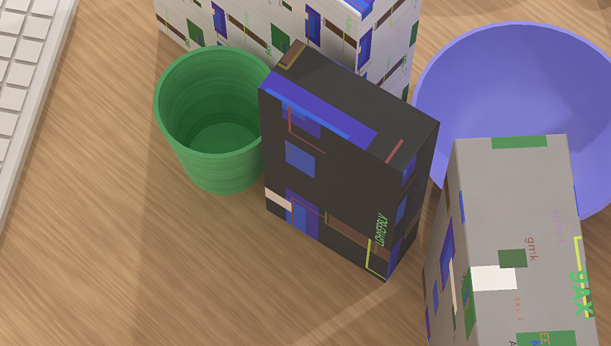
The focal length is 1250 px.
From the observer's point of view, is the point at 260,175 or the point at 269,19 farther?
the point at 260,175

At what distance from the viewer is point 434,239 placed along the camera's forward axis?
0.730m

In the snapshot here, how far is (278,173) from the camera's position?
763 mm

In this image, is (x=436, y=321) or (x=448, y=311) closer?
(x=448, y=311)

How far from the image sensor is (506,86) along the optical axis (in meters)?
0.862

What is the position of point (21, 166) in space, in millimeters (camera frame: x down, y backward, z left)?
(-5, -839, 190)

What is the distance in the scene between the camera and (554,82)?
0.857 meters

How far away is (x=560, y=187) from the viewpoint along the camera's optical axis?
619 millimetres

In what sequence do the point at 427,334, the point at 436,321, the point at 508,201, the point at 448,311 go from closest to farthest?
the point at 508,201 < the point at 448,311 < the point at 436,321 < the point at 427,334

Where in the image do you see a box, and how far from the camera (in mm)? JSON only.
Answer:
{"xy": [344, 158], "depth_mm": 685}

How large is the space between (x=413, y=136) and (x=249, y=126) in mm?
205

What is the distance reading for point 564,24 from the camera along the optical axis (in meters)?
0.890

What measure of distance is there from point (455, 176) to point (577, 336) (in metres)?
0.101

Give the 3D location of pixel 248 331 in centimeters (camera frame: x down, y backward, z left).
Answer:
(10.1, -79.6, 3.6)

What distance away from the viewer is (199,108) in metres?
0.832

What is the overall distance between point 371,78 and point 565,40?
17.2 cm

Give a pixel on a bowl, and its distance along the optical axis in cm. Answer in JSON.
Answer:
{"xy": [524, 97], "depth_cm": 86.1}

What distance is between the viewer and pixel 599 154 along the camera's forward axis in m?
0.833

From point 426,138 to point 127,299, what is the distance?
0.813 feet
